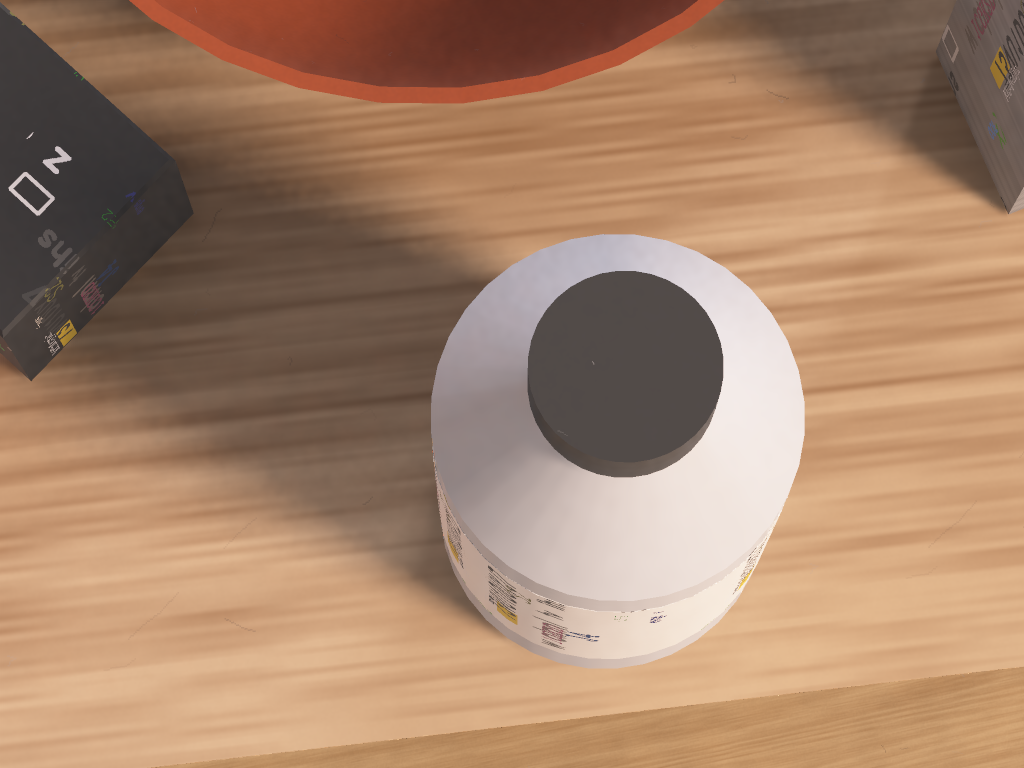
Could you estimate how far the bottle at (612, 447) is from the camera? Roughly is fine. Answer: 53 cm
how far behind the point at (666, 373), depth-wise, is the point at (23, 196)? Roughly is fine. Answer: 10 cm
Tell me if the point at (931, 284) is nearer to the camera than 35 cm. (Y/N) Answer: N
